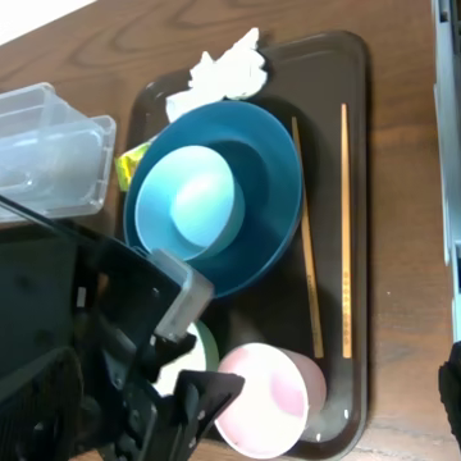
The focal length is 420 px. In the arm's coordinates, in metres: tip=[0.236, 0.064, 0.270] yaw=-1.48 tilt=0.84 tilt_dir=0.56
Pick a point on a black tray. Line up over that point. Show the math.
Black tray: at (316, 64)
Going straight down, the gripper lands at: (411, 363)
Offset right in the image ≈ -0.064 m
Offset up in the image ≈ 0.300 m
Image right, in the arm's axes = (cos(yaw), sin(yaw)) = (cos(-1.48), sin(-1.48)) = (0.091, -0.996)
Image up, in the arm's axes = (-sin(yaw), cos(yaw)) = (0.996, 0.091)
Move = offset right × image right + offset up × image up = -0.064 × (0.091, -0.996) + 0.300 × (0.996, 0.091) = (0.293, 0.091) m
New position = tip + move = (0.236, 0.064) + (0.293, 0.091) = (0.529, 0.155) m
Length of the move = √(0.293² + 0.091²) = 0.307 m
Lined up to begin with (within 0.02 m)? 0.307 ≥ 0.02, so no
